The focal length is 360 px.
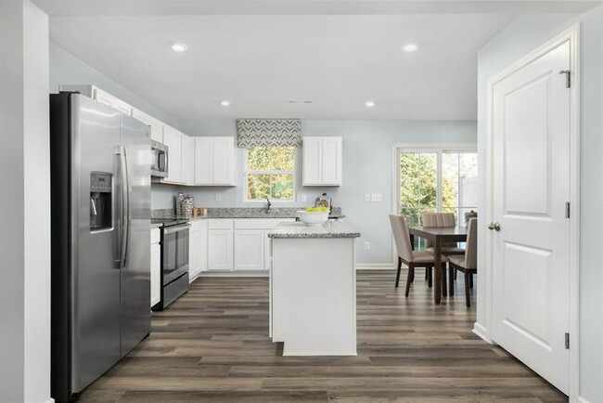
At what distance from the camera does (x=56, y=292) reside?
79.9 inches

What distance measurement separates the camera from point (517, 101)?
2510 mm

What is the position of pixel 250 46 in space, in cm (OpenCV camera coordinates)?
(-44, -132, 305)

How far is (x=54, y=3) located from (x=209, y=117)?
389 cm

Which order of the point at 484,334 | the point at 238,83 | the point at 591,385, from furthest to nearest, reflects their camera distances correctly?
the point at 238,83
the point at 484,334
the point at 591,385

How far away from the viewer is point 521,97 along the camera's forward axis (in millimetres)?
2455

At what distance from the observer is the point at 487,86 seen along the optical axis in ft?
9.61

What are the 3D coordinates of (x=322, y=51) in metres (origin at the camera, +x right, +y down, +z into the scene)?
(0.18, -1.32, 3.14)

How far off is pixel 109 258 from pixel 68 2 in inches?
58.3

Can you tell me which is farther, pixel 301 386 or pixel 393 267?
pixel 393 267

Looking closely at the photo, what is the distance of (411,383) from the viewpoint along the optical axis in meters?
2.21

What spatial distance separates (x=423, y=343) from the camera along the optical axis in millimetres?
2836

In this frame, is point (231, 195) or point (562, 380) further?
point (231, 195)

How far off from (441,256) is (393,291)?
0.82 meters

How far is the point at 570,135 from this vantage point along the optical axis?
6.54 feet

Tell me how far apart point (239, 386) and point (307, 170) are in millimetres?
3861

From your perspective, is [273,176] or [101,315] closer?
[101,315]

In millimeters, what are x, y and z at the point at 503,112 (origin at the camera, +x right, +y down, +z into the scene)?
(1516, -666, 2688)

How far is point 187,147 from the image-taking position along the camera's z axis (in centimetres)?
545

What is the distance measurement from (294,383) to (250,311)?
151 centimetres

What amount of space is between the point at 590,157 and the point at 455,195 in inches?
170

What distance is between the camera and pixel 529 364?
236 centimetres

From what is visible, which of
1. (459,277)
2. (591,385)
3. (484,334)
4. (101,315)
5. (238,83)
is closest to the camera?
(591,385)
